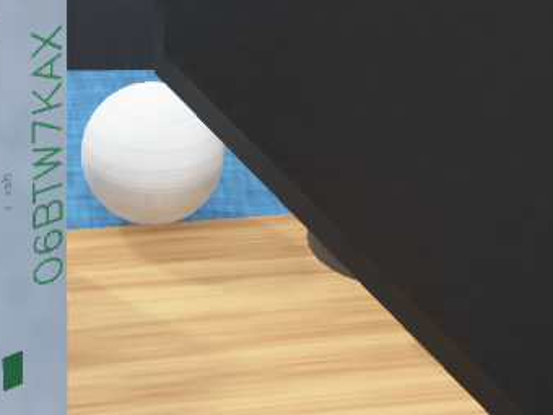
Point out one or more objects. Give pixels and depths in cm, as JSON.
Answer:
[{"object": "ball", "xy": [150, 155], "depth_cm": 78.5}]

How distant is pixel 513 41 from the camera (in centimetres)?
48.7

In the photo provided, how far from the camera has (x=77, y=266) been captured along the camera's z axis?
2.584 ft

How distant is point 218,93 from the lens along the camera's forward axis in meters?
0.661

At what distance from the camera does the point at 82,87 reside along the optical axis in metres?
0.938

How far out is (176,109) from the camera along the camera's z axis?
0.793 meters
